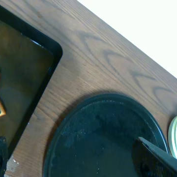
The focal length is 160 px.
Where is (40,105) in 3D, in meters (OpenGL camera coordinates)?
(-0.105, -0.036, -0.341)

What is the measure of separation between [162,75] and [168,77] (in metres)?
0.029

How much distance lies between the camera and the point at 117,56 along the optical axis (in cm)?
49.0

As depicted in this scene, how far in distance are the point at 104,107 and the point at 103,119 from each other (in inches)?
1.24

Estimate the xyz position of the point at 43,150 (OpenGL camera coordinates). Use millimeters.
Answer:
(-94, -129, -322)

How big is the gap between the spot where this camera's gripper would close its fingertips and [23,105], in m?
0.256

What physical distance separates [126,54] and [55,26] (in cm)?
23.5

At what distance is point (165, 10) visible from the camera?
415 millimetres

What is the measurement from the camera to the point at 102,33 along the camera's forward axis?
19.01 inches

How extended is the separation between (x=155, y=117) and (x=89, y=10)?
0.376m

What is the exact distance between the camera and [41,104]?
342mm

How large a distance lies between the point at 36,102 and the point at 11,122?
0.203 feet

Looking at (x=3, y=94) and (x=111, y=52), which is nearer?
(x=3, y=94)

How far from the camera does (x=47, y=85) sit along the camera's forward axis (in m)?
0.359

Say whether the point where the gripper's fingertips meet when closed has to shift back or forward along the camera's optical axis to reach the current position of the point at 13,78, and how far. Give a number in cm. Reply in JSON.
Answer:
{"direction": "forward", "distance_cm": 22.5}

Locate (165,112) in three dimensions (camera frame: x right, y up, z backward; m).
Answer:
(0.243, -0.078, -0.538)

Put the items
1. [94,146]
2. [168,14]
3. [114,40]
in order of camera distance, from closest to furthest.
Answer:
[94,146]
[168,14]
[114,40]

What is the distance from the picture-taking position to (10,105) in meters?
0.305

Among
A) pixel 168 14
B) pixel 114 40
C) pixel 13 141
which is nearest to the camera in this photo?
pixel 13 141

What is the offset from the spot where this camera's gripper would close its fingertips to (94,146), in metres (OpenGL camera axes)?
(0.024, -0.102, -0.285)

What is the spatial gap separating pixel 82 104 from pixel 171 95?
0.353m

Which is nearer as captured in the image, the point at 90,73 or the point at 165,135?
the point at 90,73

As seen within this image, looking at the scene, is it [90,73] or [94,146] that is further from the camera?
[90,73]

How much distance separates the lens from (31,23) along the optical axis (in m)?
0.373

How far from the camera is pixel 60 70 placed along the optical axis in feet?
1.260

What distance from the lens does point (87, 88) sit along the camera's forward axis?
412 millimetres

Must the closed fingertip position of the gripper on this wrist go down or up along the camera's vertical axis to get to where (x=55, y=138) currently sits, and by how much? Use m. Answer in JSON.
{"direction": "down", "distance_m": 0.073}
